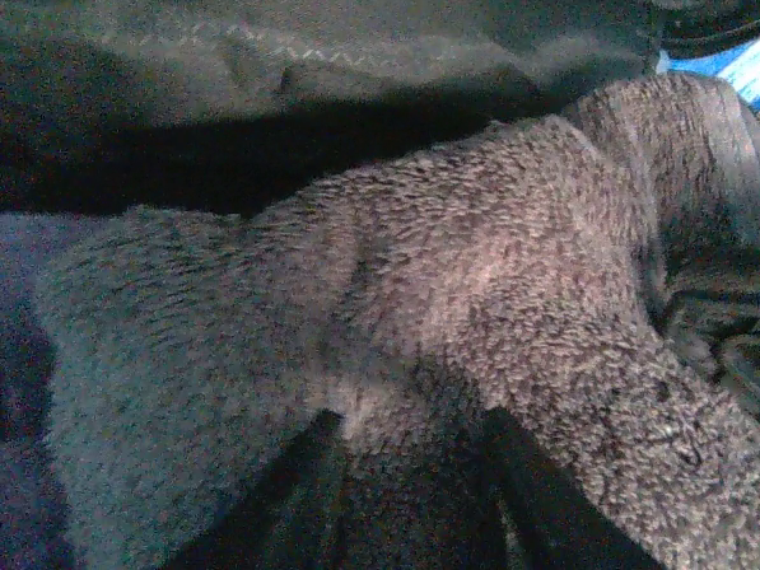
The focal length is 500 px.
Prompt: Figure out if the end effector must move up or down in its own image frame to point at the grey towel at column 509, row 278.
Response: Head up to aim at the grey towel at column 509, row 278.

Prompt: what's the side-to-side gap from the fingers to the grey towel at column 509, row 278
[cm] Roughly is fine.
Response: Best guess: 2 cm to the right.

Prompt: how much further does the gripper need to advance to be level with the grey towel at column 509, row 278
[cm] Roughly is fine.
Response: The grey towel at column 509, row 278 is 3 cm ahead.

